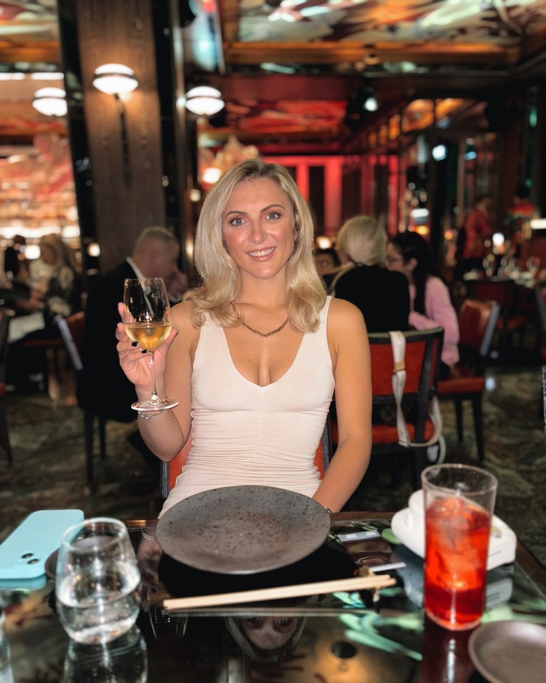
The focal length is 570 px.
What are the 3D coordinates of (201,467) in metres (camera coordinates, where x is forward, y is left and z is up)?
(1.64, 0.20, -0.36)

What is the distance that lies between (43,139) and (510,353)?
377 inches

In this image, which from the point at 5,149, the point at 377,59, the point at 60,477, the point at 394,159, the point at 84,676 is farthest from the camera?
the point at 5,149

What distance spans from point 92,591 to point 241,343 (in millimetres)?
1049

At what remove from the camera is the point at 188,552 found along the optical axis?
2.94 feet

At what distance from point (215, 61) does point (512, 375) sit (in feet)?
19.1

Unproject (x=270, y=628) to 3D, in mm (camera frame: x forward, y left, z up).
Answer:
(796, 3, -399)

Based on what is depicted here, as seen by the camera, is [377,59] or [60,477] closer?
[60,477]

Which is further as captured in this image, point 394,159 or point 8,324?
point 394,159

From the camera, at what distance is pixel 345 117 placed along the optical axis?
968cm

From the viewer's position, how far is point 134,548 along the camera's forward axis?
1.01 metres

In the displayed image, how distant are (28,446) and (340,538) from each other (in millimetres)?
3678

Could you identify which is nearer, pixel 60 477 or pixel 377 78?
pixel 60 477

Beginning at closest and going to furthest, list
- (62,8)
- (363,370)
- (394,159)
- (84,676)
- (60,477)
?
(84,676) → (363,370) → (60,477) → (62,8) → (394,159)

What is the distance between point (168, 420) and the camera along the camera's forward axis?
5.24ft

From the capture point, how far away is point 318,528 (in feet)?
3.11

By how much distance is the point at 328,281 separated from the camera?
3475 mm

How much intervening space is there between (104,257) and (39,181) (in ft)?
27.3

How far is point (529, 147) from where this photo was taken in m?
9.49

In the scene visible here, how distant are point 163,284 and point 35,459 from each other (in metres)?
2.91

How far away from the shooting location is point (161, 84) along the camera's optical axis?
4.73 m

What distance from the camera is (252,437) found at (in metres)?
1.63

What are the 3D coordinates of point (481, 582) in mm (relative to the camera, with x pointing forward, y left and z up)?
(789, -288, -332)
